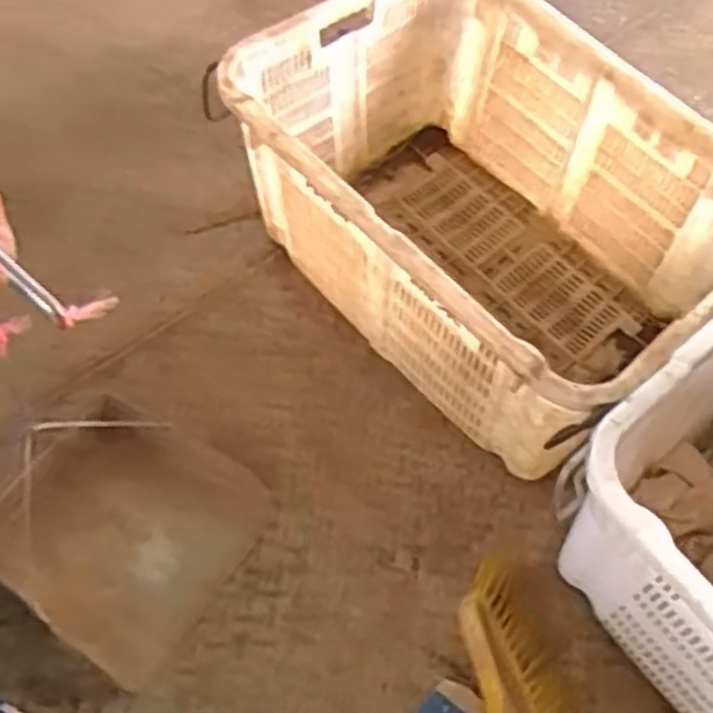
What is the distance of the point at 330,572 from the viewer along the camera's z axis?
1.094 m

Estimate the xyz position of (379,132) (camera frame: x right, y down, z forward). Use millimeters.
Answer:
(40, -377, 1371)

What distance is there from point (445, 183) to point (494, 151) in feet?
0.329

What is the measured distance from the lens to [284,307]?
1.273 metres

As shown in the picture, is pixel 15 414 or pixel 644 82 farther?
pixel 15 414

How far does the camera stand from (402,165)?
1.383m

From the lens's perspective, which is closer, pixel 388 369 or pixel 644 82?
pixel 644 82

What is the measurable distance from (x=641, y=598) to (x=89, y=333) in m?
0.815

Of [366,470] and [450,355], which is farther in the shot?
[366,470]

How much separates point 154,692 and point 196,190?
2.382ft

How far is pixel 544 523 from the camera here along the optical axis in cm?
110.4

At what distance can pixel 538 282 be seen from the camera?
129.9cm

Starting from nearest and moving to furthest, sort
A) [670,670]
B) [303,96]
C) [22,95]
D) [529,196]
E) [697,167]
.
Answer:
[670,670], [697,167], [303,96], [529,196], [22,95]

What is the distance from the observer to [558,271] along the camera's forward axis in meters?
1.307

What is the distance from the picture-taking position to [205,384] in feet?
3.943

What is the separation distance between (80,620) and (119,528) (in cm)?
14.0

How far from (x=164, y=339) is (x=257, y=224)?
227 millimetres

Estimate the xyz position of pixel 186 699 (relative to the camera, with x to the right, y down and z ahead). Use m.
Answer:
(-0.183, 0.379, 1.023)

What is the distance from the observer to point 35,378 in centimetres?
119.7

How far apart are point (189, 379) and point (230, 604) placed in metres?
0.309

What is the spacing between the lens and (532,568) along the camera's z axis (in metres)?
1.081

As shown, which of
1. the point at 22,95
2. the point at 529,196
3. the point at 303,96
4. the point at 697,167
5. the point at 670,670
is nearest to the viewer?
the point at 670,670

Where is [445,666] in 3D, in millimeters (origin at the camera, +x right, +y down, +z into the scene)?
(113, 370, 1044)
